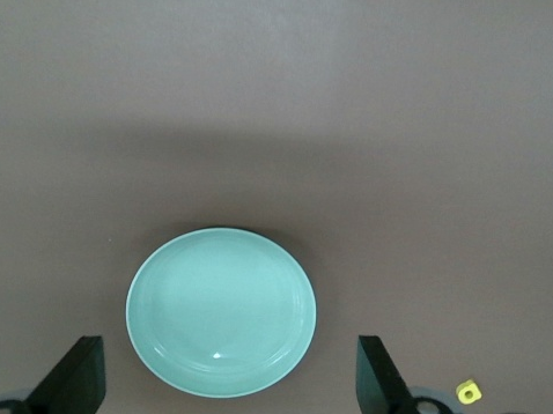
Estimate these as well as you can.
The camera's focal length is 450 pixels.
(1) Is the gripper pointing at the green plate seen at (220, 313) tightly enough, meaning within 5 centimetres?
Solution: No.
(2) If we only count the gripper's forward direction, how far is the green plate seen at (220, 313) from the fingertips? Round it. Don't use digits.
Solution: Thirty-one centimetres.
